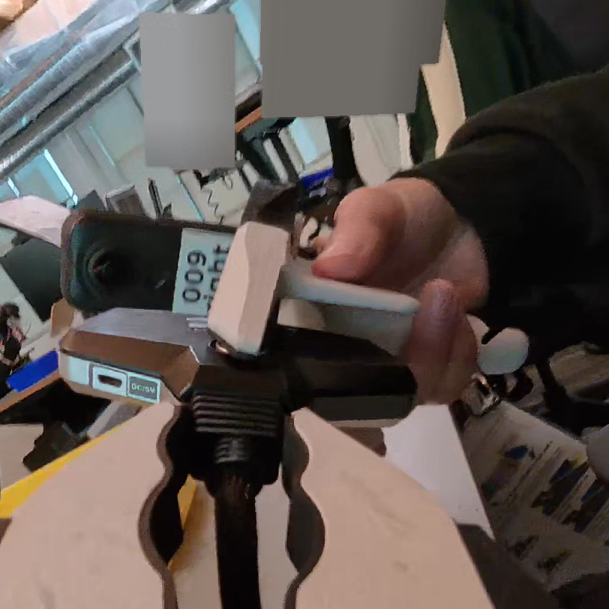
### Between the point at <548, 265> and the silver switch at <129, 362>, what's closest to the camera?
the silver switch at <129, 362>

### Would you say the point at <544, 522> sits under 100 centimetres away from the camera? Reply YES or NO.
YES

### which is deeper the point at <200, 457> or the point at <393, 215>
the point at <393, 215>

